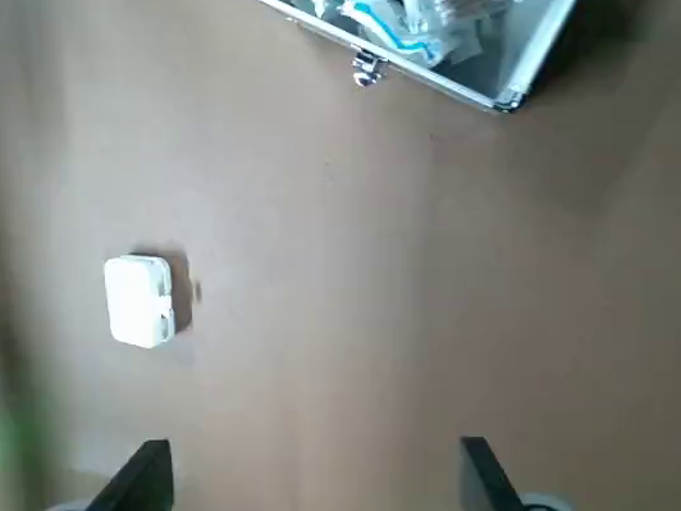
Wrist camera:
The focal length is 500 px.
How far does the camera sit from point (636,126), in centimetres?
46.2 centimeters
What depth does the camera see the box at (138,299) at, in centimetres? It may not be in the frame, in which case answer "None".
59.6 centimeters
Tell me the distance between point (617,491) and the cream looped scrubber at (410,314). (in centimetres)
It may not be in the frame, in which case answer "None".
None
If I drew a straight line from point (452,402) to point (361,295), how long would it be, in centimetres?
16.6 centimeters
